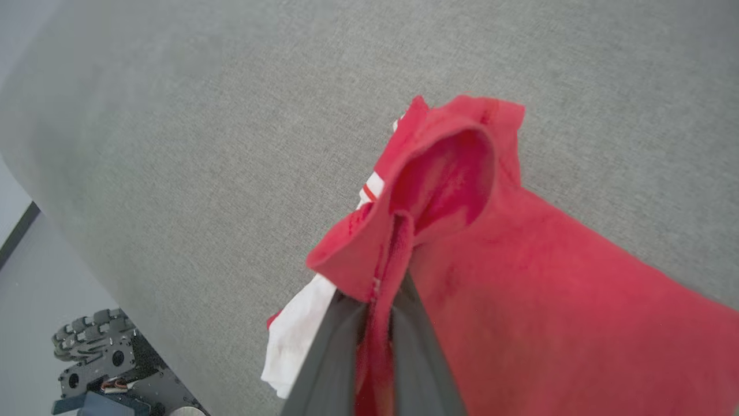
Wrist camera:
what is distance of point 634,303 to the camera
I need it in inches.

about 5.4 inches

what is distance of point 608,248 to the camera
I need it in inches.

about 5.8 inches

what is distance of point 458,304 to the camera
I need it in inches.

about 6.1 inches

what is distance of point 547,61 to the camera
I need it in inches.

about 7.3 inches

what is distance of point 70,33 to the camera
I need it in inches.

about 13.4 inches

